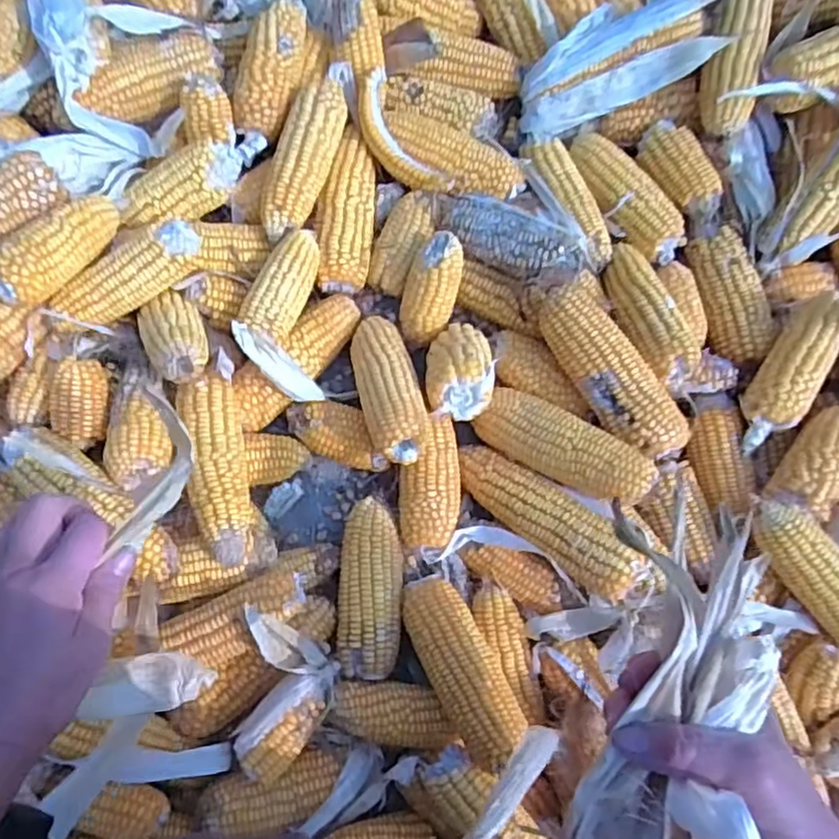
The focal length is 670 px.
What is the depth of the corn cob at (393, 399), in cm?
55.5
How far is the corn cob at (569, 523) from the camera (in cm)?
53.4
